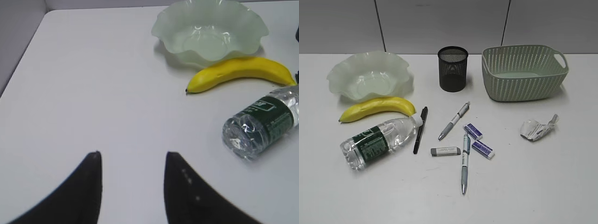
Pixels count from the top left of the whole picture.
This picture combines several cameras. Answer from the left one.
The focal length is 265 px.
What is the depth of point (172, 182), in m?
0.10
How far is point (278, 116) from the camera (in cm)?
35.3
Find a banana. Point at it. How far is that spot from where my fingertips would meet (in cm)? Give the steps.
Where the fingertips would meet: pixel (131, 169), depth ~ 12.0 cm
Banana: pixel (239, 72), depth ~ 47.3 cm
Ahead = object depth - fingertip depth = 47.3 - 12.0 = 35.3 cm
Right of the fingertips ~ 19.8 cm
Down from the fingertips ~ -7.9 cm
Straight-line distance = sqrt(ahead**2 + right**2 + down**2) = sqrt(35.3**2 + 19.8**2 + (-7.9)**2) = 41.2 cm
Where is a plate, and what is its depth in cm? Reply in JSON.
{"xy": [209, 30], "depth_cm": 59.3}
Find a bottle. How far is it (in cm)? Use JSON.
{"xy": [264, 130], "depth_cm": 34.5}
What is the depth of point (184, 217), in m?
0.08
